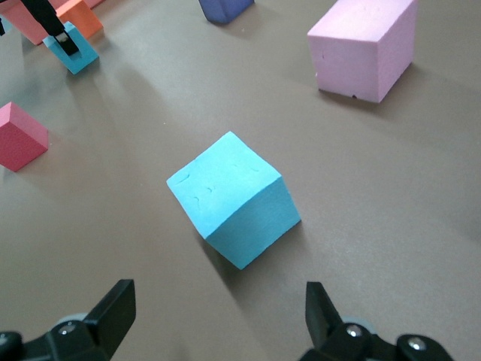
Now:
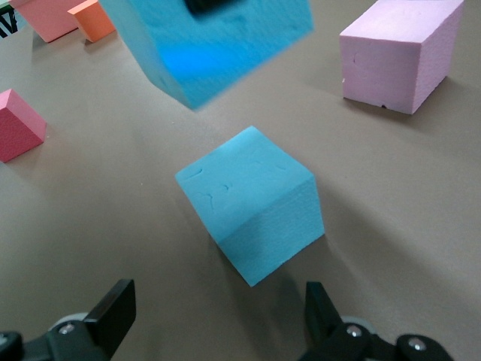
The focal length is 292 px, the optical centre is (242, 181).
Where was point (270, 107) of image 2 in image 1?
[253, 102]
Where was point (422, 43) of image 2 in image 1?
[378, 41]
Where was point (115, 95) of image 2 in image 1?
[108, 98]
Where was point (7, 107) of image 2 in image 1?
[11, 121]
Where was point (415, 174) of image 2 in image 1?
[379, 160]
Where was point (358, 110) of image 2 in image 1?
[332, 102]
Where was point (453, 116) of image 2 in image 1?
[415, 102]
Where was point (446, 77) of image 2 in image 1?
[411, 63]
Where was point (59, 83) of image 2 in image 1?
[54, 88]
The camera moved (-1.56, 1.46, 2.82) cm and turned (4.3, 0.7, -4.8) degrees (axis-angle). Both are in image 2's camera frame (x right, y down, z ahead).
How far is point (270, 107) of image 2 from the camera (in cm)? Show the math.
Same point in image 1: (253, 102)
Lens distortion: small
Corrected for the turn = (253, 102) rotated by (-4.3, -0.7, 4.8) degrees = (255, 126)
Disparity in y = 126 - 107 = 19 px
Pixels from centre = 126 - 181 = -55 px
Depth = (focal length * move down - pixels from centre * move ahead) / disparity = (292 * 1.46 - (-55) * 2.82) / 19 = (426.32 - (-155.1)) / 19 = 581.42 / 19 = 30.6 cm
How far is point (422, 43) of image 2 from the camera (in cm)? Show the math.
Same point in image 1: (378, 41)
Lens distortion: small
Corrected for the turn = (378, 41) rotated by (-4.3, -0.7, 4.8) degrees = (380, 79)
Disparity in x = 380 - 422 = -42 px
Pixels from centre = 380 - 242 = 138 px
Depth = (focal length * move right - pixels from centre * move ahead) / disparity = (292 * (-1.56) - 138 * 2.82) / (-42) = (-455.52 - 389.16) / (-42) = -844.68 / (-42) = 20.1 cm
